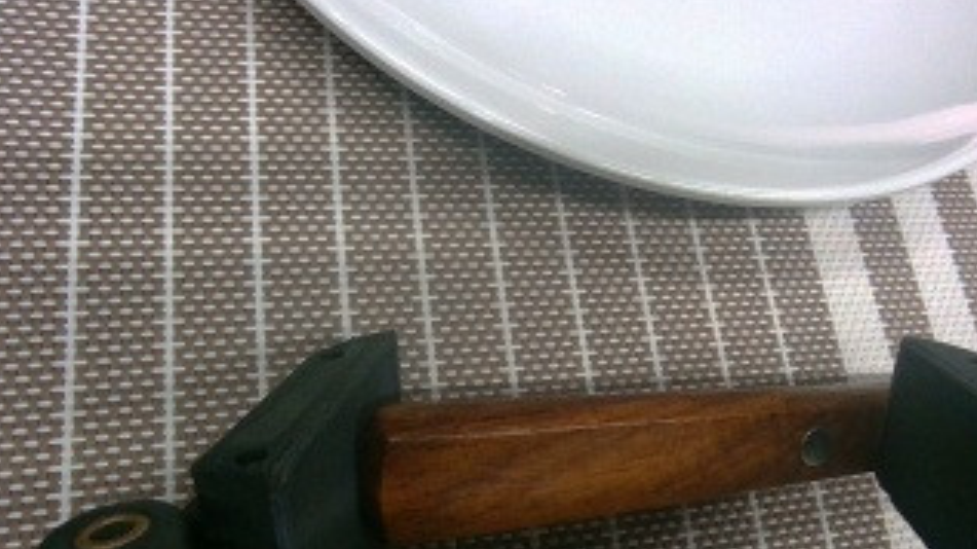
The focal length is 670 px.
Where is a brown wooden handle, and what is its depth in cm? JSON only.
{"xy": [497, 467], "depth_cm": 7.7}
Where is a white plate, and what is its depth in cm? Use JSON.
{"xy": [747, 94], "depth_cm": 13.3}
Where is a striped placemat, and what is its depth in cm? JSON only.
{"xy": [214, 208], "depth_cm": 10.7}
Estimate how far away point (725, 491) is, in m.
0.087
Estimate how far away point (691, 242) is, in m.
0.127
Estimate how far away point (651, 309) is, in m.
0.121
